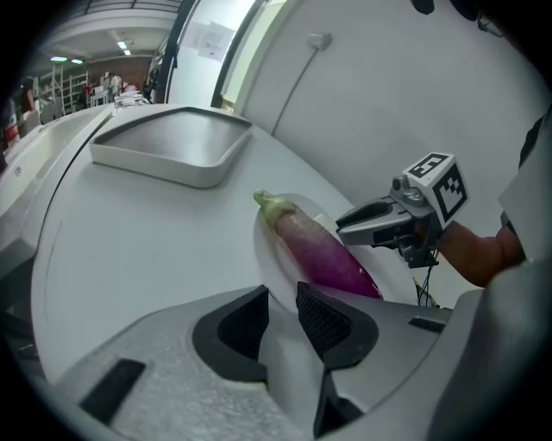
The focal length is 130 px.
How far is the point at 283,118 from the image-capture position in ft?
1.84

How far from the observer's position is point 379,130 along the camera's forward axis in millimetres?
361

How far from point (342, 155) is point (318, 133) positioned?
0.15 metres

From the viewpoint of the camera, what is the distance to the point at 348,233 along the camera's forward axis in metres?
0.18

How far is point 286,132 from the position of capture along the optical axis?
58.0 centimetres

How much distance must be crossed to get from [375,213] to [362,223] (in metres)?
0.06

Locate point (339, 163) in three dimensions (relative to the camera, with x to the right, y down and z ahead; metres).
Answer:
(0.259, -0.241, 0.502)

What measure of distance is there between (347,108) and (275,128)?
361 mm

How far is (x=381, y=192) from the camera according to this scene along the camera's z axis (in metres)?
0.44

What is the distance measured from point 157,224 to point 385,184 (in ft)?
2.17

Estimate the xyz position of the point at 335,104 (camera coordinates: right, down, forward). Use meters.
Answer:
(0.236, -0.476, 0.408)

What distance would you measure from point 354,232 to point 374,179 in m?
0.42

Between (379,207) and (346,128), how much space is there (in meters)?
0.43

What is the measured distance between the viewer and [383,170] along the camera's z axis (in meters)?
0.41

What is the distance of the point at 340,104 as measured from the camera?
0.40 m

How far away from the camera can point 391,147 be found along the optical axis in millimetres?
362

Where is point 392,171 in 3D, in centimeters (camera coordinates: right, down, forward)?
(43.8, -18.4, 39.0)

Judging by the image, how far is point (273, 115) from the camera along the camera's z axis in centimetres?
58.1
